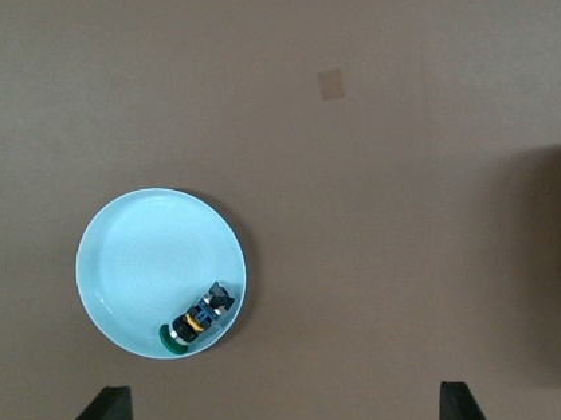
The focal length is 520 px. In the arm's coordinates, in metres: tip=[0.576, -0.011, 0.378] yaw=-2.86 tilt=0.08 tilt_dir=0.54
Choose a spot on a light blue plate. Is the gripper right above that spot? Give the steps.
Light blue plate: pixel (155, 247)
Spot straight below the gripper: (341, 215)
Gap right in the image ~ -0.202 m
Gap up in the image ~ -0.032 m
Image right, in the arm's axes = (cos(yaw), sin(yaw)) = (cos(-2.86), sin(-2.86)) = (-0.961, -0.278)
Image up, in the arm's axes = (-sin(yaw), cos(yaw)) = (0.278, -0.961)
Move = gap right * image right + gap up * image up = -0.202 * (-0.961, -0.278) + (-0.032) * (0.278, -0.961) = (0.185, 0.087) m
New position = tip + move = (0.576, -0.011) + (0.185, 0.087) = (0.761, 0.076) m
Distance to move = sqrt(0.185**2 + 0.087**2) = 0.204 m
Lined up (within 0.02 m)? 0.204 >= 0.02, so no
